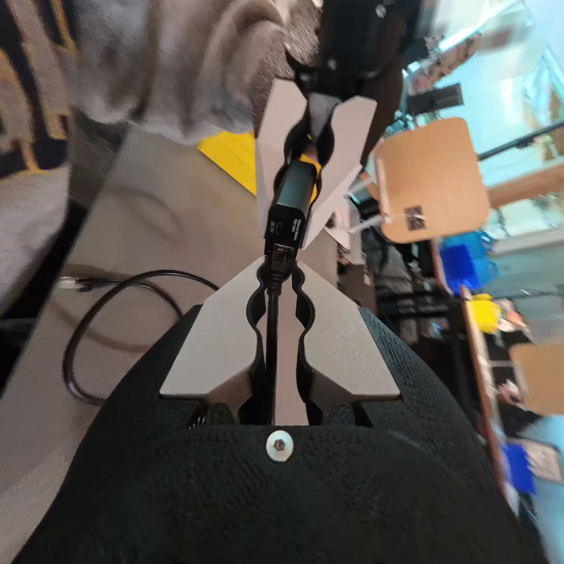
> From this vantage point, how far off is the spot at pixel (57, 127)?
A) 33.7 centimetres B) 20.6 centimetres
B) 20.6 centimetres
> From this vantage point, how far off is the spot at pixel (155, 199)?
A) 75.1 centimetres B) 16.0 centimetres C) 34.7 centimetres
C) 34.7 centimetres
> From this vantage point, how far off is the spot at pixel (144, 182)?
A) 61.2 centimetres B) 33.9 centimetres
B) 33.9 centimetres
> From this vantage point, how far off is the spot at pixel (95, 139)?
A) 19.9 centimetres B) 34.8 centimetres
B) 34.8 centimetres
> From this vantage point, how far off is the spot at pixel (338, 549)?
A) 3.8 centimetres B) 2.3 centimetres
A) 3.8 centimetres
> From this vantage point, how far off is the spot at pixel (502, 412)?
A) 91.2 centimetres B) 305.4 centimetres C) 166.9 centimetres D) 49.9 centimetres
C) 166.9 centimetres
